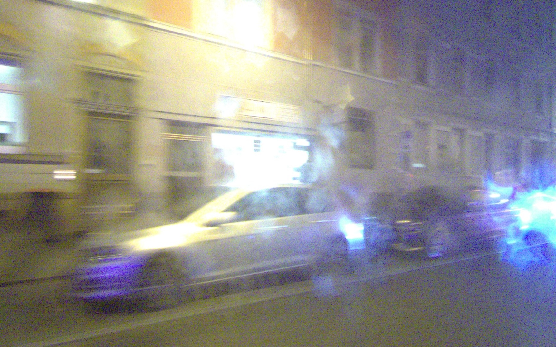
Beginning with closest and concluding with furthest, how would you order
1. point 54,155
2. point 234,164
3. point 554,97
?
point 54,155 → point 234,164 → point 554,97

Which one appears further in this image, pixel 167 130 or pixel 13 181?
pixel 167 130

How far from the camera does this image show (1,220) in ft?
22.2

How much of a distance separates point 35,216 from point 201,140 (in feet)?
13.0

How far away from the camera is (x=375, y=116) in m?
11.7

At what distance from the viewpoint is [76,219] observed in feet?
23.9

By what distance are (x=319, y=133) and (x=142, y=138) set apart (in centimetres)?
537

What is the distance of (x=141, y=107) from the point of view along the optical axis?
7.97 m

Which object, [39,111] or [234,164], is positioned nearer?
[39,111]

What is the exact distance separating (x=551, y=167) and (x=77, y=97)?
24.6m

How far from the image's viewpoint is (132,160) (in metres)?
8.05

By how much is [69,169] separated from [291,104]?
613cm

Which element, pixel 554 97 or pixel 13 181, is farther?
pixel 554 97

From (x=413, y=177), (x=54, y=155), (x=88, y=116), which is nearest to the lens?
(x=54, y=155)

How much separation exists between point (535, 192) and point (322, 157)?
316 inches

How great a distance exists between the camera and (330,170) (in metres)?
10.6

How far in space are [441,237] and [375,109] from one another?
651 cm

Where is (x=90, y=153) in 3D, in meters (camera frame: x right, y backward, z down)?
(-4.44, -7.68, -0.45)

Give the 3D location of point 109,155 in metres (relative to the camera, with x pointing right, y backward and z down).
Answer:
(-4.07, -7.84, -0.41)

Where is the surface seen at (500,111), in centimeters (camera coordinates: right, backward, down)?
(1166, -1622, -311)

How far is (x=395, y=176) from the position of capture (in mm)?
12202

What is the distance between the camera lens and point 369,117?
11.7 metres

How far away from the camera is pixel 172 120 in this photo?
27.7 ft
